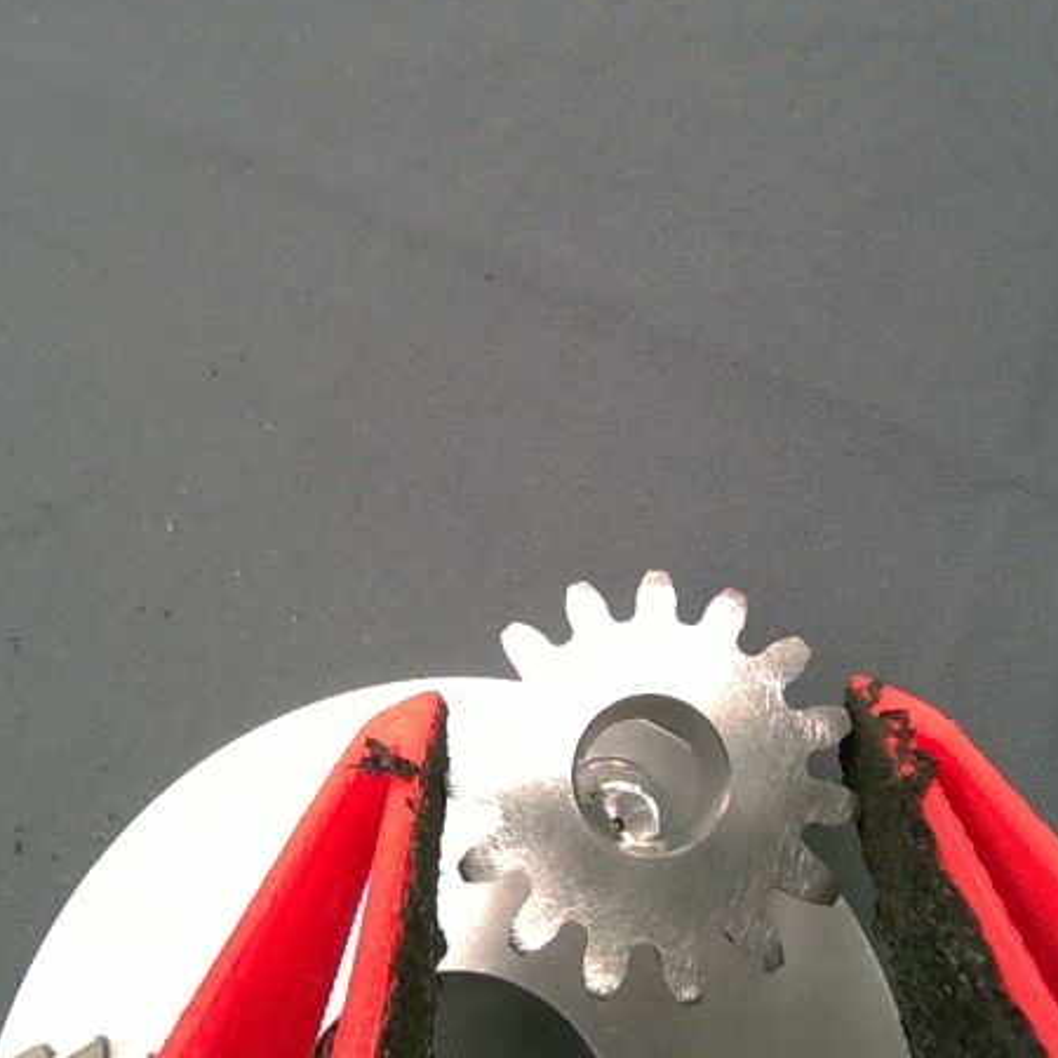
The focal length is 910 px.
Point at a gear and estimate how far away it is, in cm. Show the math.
Location: (635, 847)
Edges: (525, 764), (837, 822)
Apparent span = sqrt((837 - 525)**2 + (822 - 764)**2) = 317 px
True span ~ 3.0 cm
Depth = focal length * true span / apparent span = 910 * 3.0 / 317 = 8.6 cm
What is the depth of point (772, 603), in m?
0.159
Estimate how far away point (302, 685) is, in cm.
15.5
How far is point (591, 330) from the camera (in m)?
0.171
